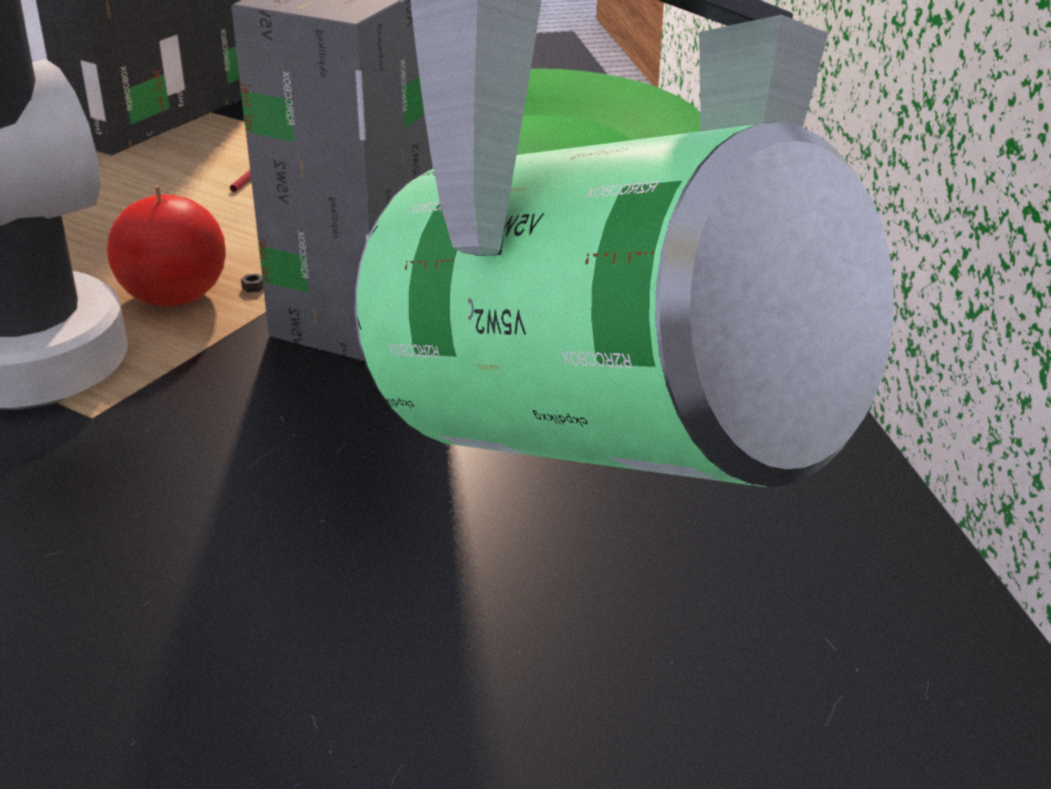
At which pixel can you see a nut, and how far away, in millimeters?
(252, 282), 830 millimeters

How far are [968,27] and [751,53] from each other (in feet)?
1.616

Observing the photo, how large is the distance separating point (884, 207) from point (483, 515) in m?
0.401

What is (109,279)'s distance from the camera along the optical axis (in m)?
0.847

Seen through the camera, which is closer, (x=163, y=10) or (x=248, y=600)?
(x=248, y=600)

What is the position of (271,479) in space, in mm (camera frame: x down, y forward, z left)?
(43, 669, 129)

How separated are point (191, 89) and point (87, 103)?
0.306 feet

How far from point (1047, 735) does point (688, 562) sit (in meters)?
0.170

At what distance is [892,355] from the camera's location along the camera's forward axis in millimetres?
899

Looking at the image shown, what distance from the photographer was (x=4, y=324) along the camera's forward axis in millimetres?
712

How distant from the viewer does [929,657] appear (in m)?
0.566

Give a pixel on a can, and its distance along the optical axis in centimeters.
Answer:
(642, 308), 24.8 centimeters

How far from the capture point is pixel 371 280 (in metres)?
0.317

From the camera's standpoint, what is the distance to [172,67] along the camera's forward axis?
1040 millimetres

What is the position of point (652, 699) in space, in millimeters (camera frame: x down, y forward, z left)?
(126, 544, -52)

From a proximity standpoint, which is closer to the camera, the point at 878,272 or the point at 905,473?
the point at 878,272

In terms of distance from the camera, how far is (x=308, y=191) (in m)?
0.720

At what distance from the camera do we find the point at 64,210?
2.305 ft
